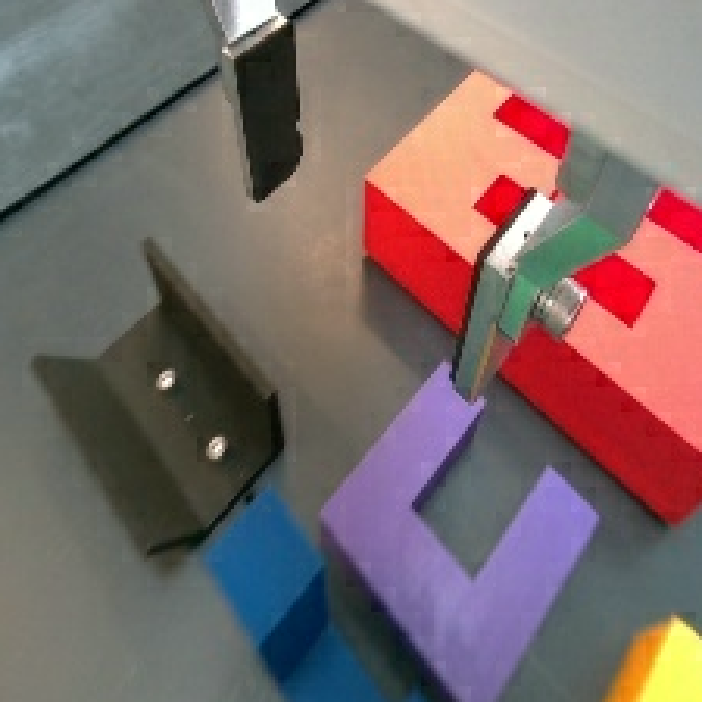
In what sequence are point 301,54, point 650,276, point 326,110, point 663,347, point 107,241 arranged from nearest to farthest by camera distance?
point 663,347
point 650,276
point 107,241
point 326,110
point 301,54

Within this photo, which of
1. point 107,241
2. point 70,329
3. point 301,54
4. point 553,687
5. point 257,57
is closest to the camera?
point 257,57

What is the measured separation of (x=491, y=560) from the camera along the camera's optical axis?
0.231 metres

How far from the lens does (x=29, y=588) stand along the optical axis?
0.822 ft

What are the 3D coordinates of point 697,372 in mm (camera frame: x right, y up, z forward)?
(176, -8, 250)

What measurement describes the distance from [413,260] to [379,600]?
6.43 inches

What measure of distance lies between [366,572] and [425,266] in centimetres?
15.0

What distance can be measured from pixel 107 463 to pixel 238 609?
0.129 meters

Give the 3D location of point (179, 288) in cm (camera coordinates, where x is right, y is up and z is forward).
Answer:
(-9.9, 2.7, 27.8)

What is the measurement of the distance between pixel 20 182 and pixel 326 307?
0.833ft

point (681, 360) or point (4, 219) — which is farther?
point (4, 219)

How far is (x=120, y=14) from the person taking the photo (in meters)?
0.409

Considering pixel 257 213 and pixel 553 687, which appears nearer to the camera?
pixel 553 687

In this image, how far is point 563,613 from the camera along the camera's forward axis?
0.250 meters

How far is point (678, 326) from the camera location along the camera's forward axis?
26.3 centimetres

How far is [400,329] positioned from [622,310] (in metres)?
0.136

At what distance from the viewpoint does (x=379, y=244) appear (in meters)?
0.337

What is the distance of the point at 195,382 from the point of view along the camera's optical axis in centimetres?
30.0

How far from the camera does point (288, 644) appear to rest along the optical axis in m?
0.176

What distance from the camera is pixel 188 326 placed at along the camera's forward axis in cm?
29.4

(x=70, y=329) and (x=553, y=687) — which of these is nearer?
(x=553, y=687)

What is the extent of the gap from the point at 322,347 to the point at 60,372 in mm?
156

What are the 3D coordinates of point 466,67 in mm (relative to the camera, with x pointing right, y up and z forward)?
(108, 200, 461)
